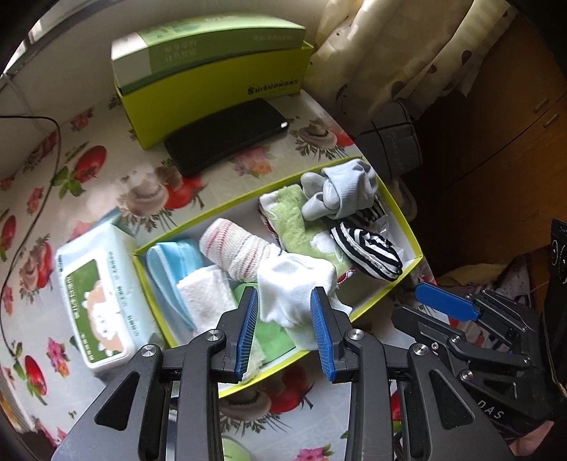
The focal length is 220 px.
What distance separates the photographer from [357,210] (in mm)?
240

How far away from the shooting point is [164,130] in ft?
0.760

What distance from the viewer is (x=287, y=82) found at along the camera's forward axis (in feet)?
0.927

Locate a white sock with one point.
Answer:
[294, 283]

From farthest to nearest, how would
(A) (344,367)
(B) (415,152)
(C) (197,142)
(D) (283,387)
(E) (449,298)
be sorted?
(B) (415,152)
(C) (197,142)
(D) (283,387)
(E) (449,298)
(A) (344,367)

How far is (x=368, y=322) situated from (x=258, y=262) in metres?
0.152

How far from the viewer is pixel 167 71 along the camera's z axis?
6.17 inches

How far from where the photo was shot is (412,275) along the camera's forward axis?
25.6 cm

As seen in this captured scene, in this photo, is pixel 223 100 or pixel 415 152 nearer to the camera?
pixel 223 100

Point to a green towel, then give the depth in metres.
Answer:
(294,223), 0.196 metres

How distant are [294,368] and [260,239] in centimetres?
13.8

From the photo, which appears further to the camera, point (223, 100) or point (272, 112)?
point (272, 112)

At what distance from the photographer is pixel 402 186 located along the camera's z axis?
0.732 metres

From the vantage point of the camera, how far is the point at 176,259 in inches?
6.77

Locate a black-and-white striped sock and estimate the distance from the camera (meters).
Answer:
(368, 248), 0.193 meters

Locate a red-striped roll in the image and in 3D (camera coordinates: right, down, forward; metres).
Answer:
(240, 248), at (-0.034, 0.009, 0.178)

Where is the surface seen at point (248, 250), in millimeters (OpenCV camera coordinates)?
(-28, 11, 178)

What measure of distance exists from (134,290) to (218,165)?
0.566 ft

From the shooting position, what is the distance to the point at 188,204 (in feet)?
0.746

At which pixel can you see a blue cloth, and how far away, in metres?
(174, 262), 0.170 metres

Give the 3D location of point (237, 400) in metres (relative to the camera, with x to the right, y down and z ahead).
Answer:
(-0.046, 0.168, 0.177)

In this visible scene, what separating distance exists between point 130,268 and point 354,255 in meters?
0.201

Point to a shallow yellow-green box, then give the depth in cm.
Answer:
(407, 227), 23.5 cm
